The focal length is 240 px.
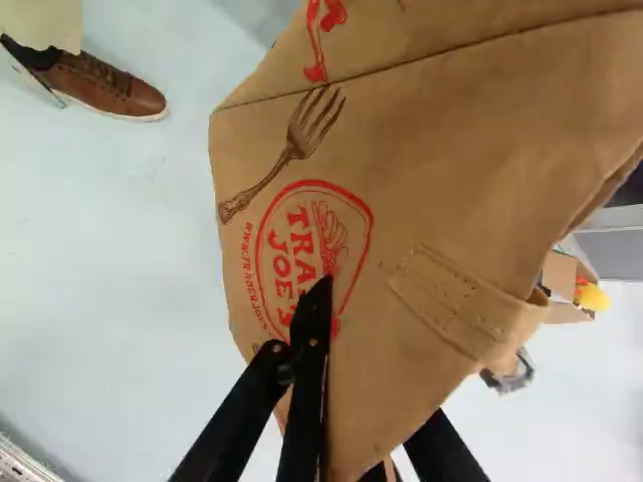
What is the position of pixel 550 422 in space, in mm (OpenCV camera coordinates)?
(1602, 1245, 1694)

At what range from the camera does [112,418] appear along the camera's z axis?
543 mm

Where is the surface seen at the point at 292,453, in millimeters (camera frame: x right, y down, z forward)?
(-13, 69, 82)

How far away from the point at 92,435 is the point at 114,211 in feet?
1.691

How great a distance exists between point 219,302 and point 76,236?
34.6 cm

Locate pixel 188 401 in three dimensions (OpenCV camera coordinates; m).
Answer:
(-0.371, 0.392, 0.625)

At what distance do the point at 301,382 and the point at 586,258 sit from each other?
2.644 m

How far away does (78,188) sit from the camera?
535mm

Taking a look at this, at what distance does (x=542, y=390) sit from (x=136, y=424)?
7.468 ft

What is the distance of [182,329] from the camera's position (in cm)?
62.7

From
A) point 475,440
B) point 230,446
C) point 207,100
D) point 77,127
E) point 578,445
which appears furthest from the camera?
point 578,445

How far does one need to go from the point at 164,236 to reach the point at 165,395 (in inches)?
15.81

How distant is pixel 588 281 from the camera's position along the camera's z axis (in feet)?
4.368

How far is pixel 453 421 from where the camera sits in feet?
3.767

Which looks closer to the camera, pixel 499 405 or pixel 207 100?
pixel 207 100

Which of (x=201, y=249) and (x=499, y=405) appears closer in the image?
(x=201, y=249)

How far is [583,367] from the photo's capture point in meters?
2.054

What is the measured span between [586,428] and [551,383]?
1.082 metres

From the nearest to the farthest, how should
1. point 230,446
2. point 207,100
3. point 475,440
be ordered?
1. point 230,446
2. point 207,100
3. point 475,440

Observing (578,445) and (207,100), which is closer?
(207,100)

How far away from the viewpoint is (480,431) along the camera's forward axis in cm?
126.0

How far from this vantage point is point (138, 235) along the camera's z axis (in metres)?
0.589

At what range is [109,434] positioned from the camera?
0.538m
